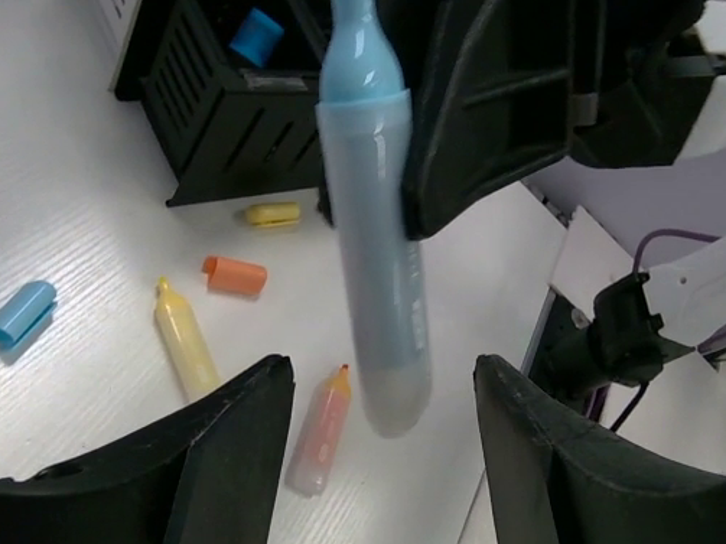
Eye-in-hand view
Q: Depth order question: does pixel column 679, row 39 come after pixel column 173, row 400 going away from the camera? (yes/no)
A: No
Q: Calculate the distance from pixel column 296, row 12 to pixel column 552, row 352.
A: 39.7cm
Q: Camera distance of pixel column 442, row 527?
A: 43.0cm
Q: How far do you reckon pixel column 396, row 323 is from pixel column 498, row 94?
A: 6.8cm
Q: What is the distance between the camera and pixel column 498, row 94?
A: 14.8cm
Q: Relative to the camera, is pixel column 396, row 323 nearer than pixel column 552, row 352? (yes/no)
A: Yes
